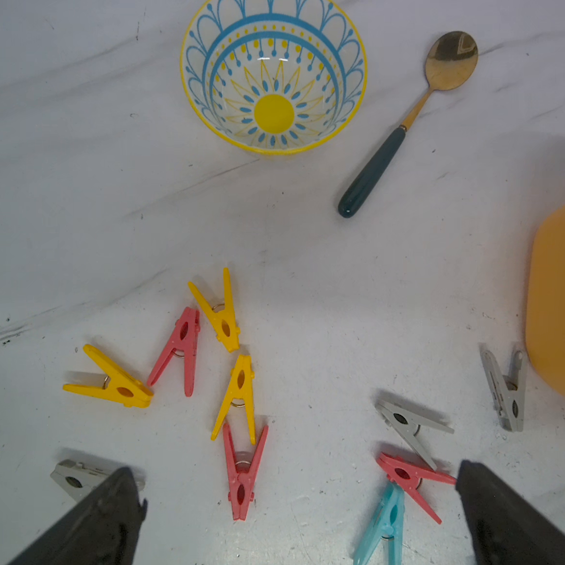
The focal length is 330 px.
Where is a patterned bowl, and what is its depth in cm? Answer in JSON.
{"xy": [273, 57], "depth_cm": 25.1}
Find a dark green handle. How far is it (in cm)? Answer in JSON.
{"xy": [360, 187], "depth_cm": 24.9}
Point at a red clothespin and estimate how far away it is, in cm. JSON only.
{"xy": [406, 474], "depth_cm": 22.7}
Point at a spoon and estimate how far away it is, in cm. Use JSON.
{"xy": [448, 67], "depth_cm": 27.0}
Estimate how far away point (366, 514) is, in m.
0.23
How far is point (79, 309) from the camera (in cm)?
22.9
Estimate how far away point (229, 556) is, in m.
0.22
